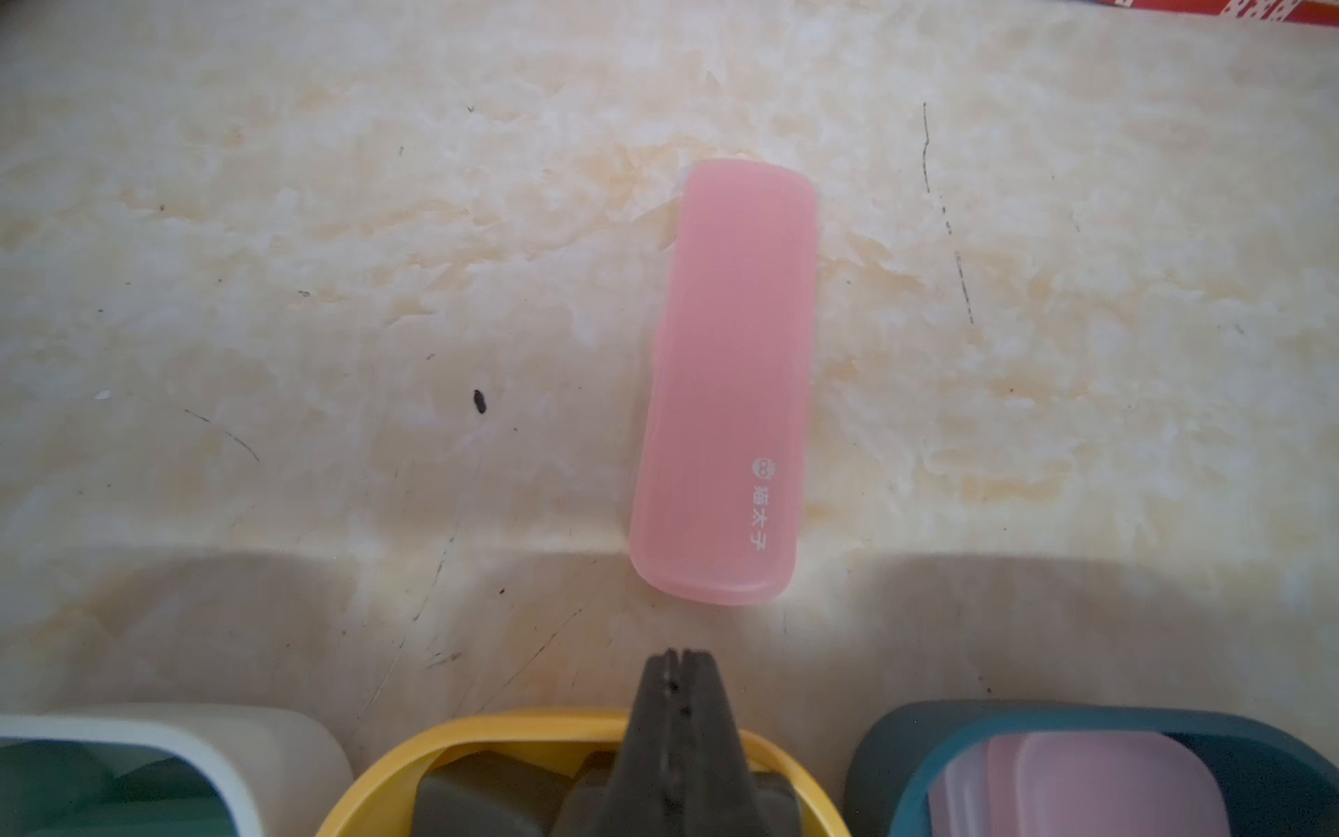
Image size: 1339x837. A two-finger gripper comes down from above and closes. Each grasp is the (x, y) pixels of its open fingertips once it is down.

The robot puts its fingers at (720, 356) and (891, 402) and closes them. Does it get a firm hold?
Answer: No

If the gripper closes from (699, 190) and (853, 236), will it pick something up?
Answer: No

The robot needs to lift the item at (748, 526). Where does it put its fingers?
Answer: [[644, 347], [818, 375]]

